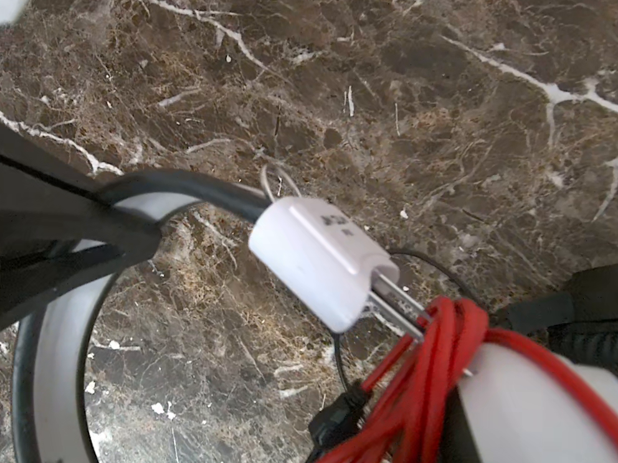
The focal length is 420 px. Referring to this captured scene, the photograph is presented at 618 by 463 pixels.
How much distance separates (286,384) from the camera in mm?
329

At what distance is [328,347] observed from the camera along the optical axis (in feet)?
1.102

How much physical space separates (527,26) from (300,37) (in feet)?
0.612

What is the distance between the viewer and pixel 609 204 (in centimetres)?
36.1

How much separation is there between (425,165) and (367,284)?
28.2cm

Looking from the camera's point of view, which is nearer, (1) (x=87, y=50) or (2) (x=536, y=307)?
(2) (x=536, y=307)

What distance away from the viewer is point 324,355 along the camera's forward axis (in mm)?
334

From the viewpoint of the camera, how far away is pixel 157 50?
0.396 m

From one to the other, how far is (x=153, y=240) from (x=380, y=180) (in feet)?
0.790

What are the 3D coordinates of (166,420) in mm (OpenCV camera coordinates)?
(-119, 147, 322)

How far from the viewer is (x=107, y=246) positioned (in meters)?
0.154

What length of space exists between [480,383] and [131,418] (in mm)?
313

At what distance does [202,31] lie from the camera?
39.9 centimetres

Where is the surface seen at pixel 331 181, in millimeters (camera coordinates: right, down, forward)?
(15, -38, 366)

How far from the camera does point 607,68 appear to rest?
38.5 centimetres

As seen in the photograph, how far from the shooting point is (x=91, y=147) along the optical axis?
14.76 inches

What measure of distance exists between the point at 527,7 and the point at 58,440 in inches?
17.82

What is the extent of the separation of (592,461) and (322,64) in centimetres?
35.6

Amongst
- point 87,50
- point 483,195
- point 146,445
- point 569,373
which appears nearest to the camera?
point 569,373

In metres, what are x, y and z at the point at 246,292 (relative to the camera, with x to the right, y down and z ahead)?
(-0.055, 0.049, 0.345)

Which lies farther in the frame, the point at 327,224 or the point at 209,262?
the point at 209,262

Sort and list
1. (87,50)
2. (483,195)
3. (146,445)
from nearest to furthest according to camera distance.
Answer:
(146,445)
(483,195)
(87,50)

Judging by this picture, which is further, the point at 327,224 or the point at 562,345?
the point at 562,345
